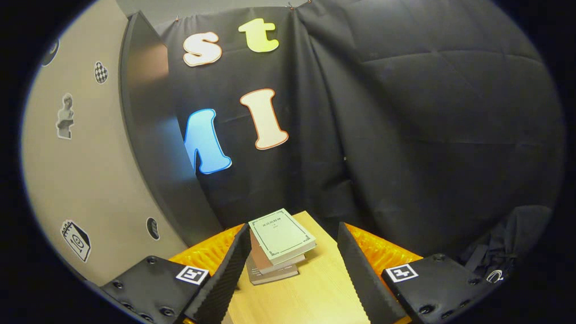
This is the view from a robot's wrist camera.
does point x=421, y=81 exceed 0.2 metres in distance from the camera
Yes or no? yes
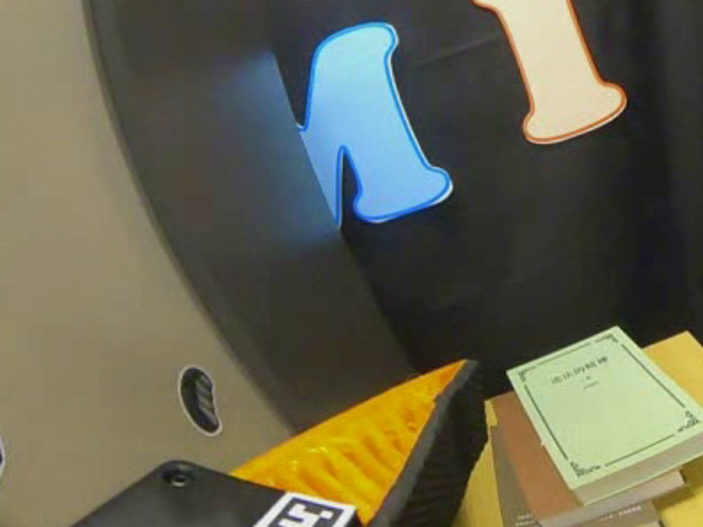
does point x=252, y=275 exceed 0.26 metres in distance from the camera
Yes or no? yes
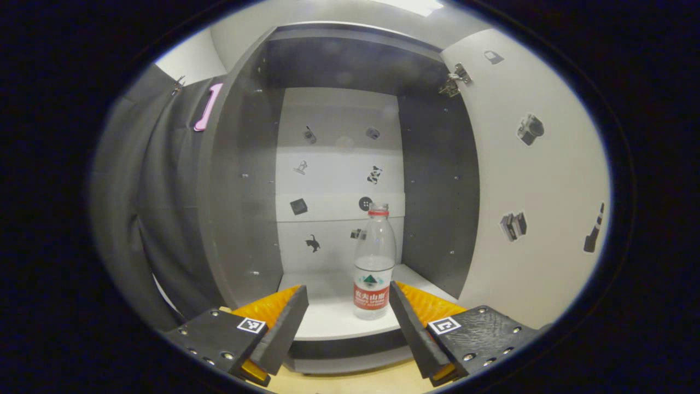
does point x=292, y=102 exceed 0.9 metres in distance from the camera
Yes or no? no
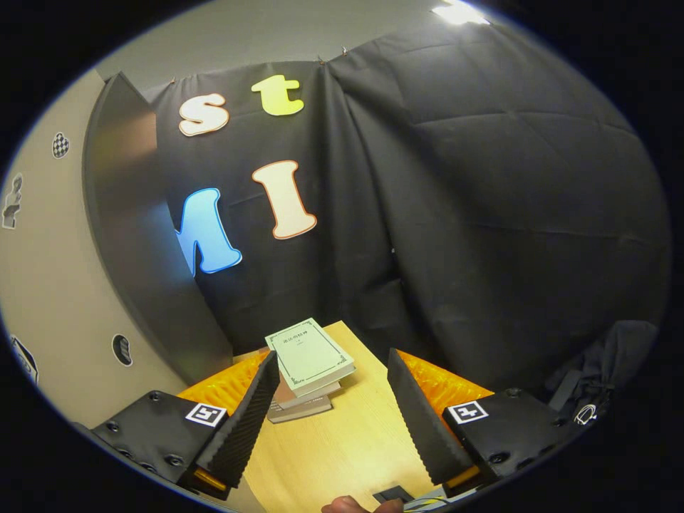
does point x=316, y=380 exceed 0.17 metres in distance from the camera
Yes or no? yes
